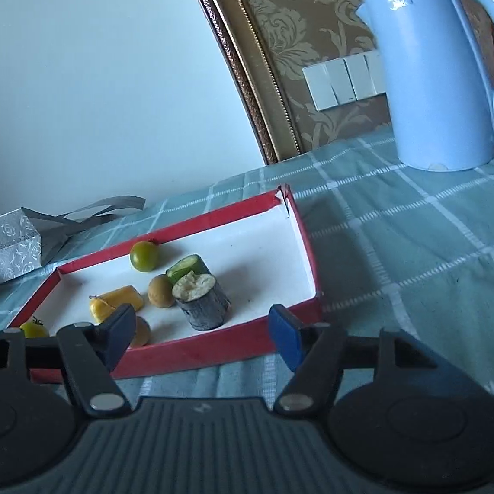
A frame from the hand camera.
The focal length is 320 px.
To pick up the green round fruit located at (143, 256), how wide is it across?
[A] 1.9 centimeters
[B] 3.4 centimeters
[B]
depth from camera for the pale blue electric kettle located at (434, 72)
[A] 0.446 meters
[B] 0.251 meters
[B]
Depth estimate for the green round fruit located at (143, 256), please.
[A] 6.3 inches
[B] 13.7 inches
[B]
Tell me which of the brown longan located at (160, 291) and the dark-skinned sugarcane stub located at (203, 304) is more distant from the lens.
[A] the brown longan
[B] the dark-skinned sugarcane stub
[A]
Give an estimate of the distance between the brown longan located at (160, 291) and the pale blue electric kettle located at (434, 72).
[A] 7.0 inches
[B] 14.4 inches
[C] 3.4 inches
[B]
